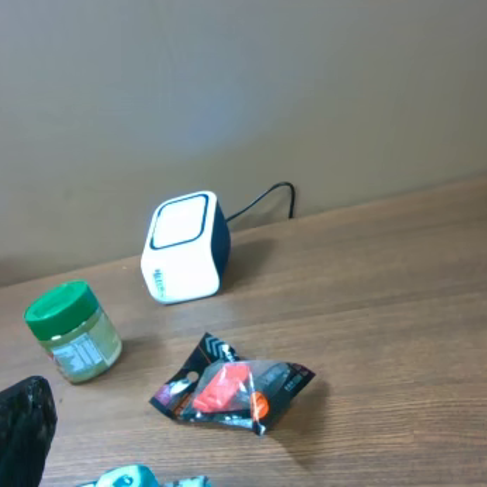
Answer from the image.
Q: Estimate the true distance between the scanner @ (185, 248) and the jar @ (76, 331). (in m) Round it.
A: 0.14 m
Q: From the camera's point of view, is the jar or the scanner farther away?
A: the scanner
Q: How long is the jar, measured along its longest visible side (m)? Round it.
A: 0.10 m
